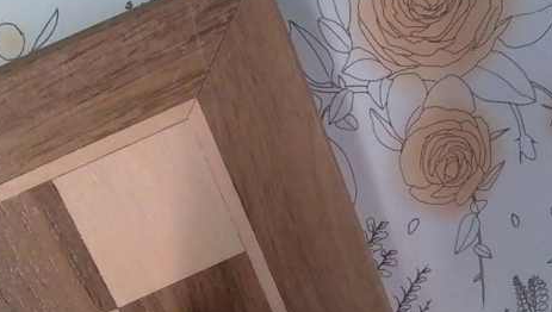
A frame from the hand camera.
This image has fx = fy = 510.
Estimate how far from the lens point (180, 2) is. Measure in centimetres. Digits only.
10.1
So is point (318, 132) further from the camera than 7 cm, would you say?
Yes.
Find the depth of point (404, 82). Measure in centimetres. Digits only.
14.0
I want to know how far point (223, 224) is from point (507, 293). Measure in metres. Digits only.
0.094
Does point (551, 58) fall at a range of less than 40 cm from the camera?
Yes.
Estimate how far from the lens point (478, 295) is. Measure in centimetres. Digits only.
15.3
